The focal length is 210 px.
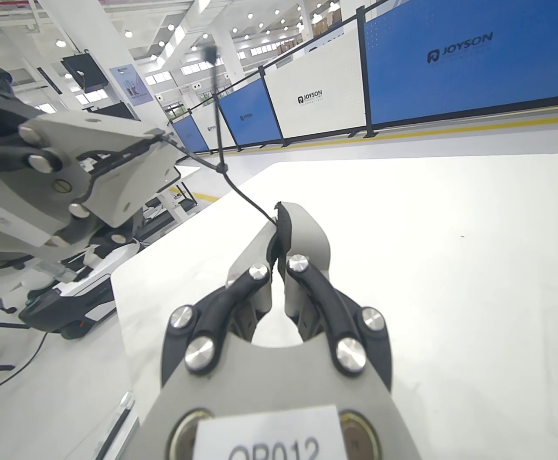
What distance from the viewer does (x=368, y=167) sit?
0.453 m

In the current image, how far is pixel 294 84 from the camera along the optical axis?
8.348 feet

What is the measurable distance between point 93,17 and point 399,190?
6.262 m

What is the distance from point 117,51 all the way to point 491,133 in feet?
20.403

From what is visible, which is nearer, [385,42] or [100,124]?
[100,124]

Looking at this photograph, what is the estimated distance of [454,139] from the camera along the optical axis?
1.631 m

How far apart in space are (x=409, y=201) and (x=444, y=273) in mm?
142

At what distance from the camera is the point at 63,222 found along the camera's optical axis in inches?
4.40

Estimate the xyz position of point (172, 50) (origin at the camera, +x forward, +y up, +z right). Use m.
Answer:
(4.803, 4.221, -2.713)

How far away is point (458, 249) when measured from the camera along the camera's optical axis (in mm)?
226

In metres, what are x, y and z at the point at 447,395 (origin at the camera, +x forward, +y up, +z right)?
(0.140, -0.126, 0.119)

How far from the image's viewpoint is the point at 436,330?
173 millimetres

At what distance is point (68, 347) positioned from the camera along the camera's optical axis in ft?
4.188

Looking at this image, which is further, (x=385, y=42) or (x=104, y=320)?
(x=385, y=42)

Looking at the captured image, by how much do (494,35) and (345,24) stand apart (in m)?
1.178

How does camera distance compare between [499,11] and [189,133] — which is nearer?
[499,11]

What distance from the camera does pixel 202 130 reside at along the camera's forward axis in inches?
178.72
